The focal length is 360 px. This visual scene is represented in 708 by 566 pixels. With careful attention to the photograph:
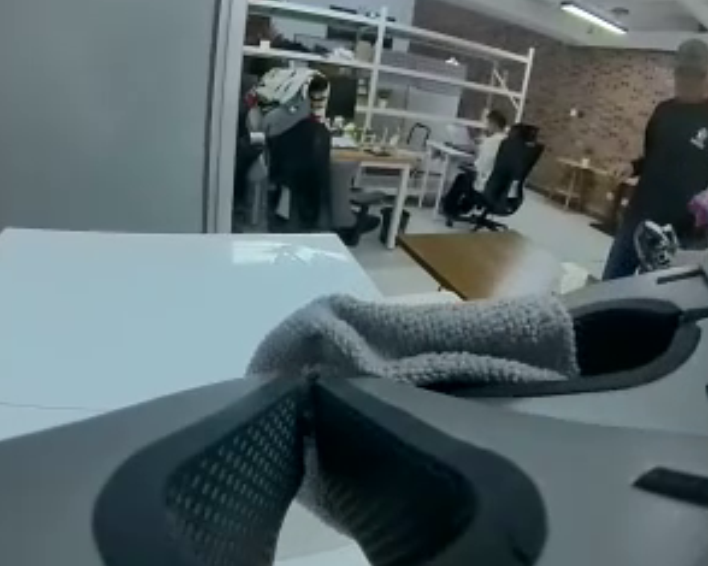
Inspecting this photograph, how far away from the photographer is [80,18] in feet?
1.369

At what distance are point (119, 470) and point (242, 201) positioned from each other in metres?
2.373

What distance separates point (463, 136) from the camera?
11.093ft

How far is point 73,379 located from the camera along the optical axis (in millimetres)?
252

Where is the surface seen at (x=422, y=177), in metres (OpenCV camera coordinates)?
(0.670, -0.988, 3.354)

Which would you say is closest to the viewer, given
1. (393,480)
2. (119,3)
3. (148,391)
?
(393,480)

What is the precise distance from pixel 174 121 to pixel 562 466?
28.78 inches

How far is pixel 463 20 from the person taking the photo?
10.375 ft

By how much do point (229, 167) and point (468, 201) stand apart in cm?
286.2

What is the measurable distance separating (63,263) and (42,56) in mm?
424

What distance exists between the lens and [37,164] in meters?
0.509

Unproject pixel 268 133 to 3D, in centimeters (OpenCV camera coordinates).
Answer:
(-39.0, -66.9, 152.0)

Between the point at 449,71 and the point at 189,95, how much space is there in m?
3.443

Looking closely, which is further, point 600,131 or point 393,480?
point 600,131

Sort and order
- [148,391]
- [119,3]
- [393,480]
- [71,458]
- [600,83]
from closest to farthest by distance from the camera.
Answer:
[71,458] → [393,480] → [148,391] → [119,3] → [600,83]

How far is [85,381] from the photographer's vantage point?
25.4 cm

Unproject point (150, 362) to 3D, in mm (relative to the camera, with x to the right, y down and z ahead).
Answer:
(-172, 76, 295)

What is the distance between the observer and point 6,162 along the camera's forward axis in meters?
0.478

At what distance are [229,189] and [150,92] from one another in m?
0.251

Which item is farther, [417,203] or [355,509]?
[417,203]

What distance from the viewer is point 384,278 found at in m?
2.332

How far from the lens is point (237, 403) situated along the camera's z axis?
88 millimetres

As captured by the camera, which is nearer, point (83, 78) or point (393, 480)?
point (393, 480)
